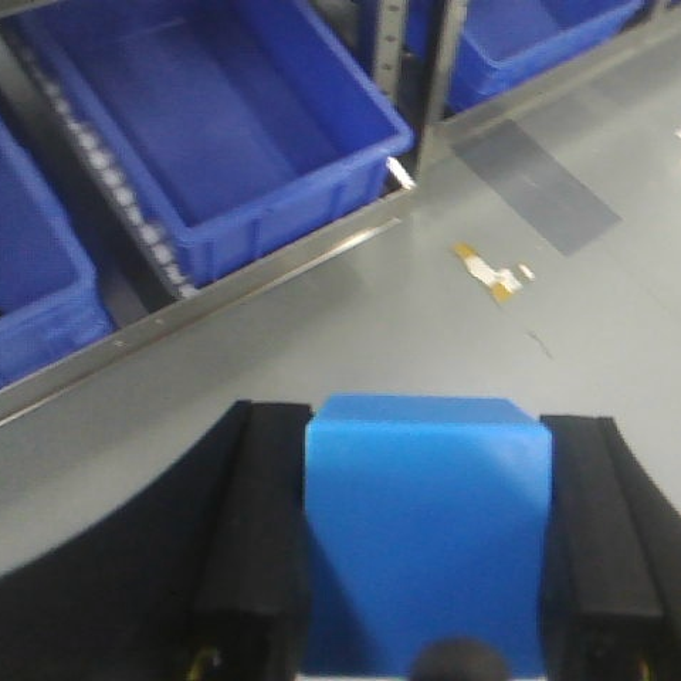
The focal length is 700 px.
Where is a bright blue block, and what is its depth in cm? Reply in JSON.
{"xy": [429, 539], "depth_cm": 12.1}
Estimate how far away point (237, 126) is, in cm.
118.5
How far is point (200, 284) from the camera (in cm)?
103.7
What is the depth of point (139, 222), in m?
1.12
